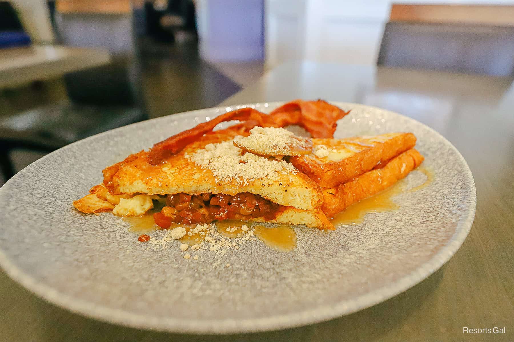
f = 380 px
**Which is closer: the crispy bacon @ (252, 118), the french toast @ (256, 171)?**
the french toast

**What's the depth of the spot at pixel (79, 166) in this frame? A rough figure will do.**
202 mm

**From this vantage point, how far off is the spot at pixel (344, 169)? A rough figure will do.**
186 mm

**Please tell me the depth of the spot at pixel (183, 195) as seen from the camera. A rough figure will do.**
183 mm

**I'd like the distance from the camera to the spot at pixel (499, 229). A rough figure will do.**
173 mm

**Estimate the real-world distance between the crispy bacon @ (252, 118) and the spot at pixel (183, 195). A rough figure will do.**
66 mm

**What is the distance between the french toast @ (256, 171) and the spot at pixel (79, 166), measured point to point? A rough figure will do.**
97 mm

